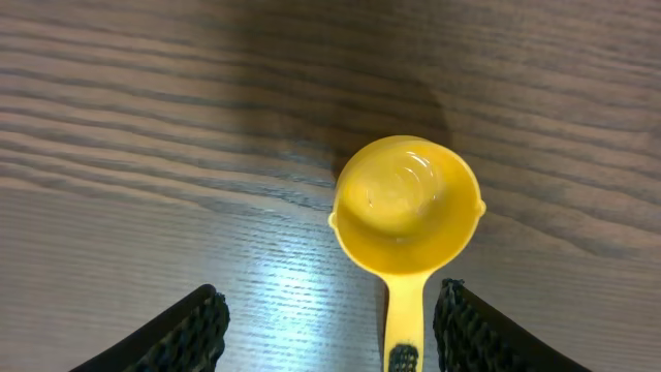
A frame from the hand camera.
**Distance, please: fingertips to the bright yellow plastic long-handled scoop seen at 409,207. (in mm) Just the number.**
89

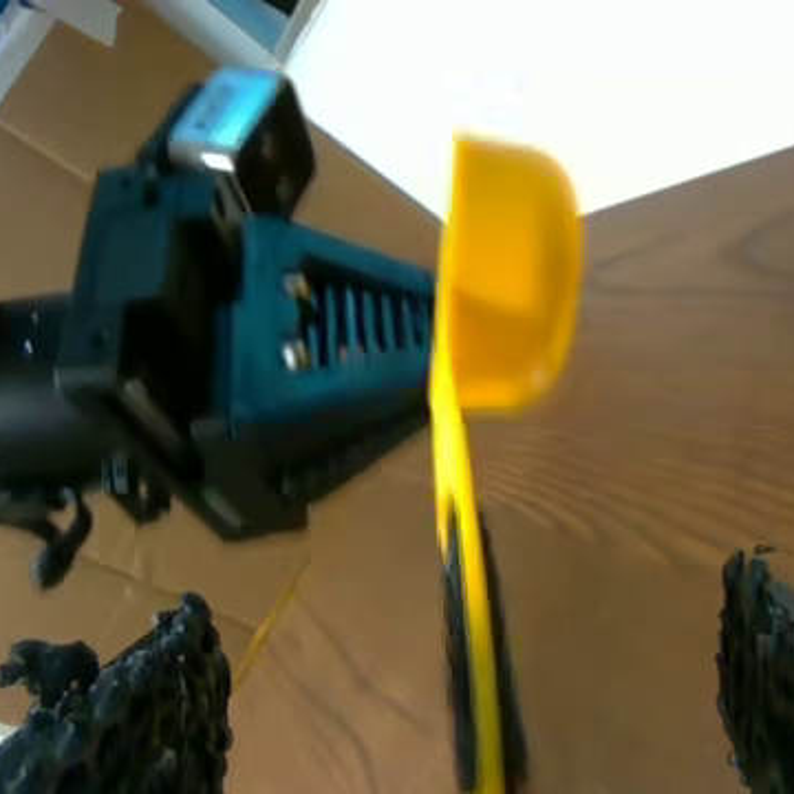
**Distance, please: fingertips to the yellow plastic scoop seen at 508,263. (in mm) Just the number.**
74

